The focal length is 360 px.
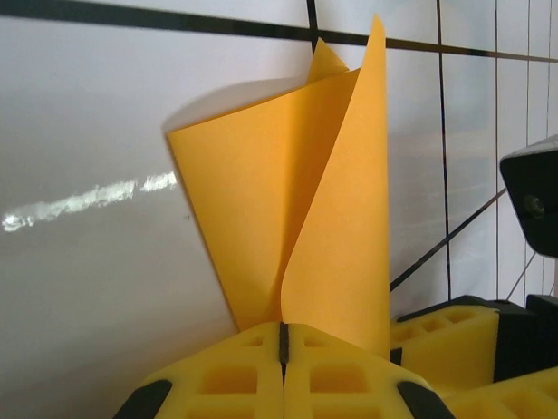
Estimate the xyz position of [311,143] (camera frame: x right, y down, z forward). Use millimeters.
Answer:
(9, -19, 103)

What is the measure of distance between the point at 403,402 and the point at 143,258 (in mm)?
56

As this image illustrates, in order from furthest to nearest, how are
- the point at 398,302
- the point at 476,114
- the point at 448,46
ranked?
the point at 476,114 → the point at 448,46 → the point at 398,302

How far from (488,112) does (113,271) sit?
25.5 centimetres

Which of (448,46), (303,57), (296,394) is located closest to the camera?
(296,394)

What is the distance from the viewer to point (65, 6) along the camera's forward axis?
63 millimetres

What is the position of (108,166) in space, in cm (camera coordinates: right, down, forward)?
(-3.3, -0.8, 7.0)

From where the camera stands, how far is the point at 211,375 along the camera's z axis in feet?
0.227

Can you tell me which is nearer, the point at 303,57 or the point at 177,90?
the point at 177,90

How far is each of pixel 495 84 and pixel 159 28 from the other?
0.818 feet

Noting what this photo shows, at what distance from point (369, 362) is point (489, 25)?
0.817 feet

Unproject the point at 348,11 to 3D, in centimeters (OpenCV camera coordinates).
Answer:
(2.4, -6.8, 12.2)

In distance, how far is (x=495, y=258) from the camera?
0.907 ft

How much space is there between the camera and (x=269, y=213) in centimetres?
9.6

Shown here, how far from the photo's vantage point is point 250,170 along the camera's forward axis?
9.1 cm

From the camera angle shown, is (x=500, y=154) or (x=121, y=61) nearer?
(x=121, y=61)

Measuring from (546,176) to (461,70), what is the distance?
105 mm

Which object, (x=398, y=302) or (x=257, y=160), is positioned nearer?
(x=257, y=160)

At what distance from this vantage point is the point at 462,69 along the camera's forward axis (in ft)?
0.655

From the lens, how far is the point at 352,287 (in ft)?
0.357

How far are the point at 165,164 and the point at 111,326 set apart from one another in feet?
0.115

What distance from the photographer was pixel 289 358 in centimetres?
7.1

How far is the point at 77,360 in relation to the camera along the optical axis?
0.068m
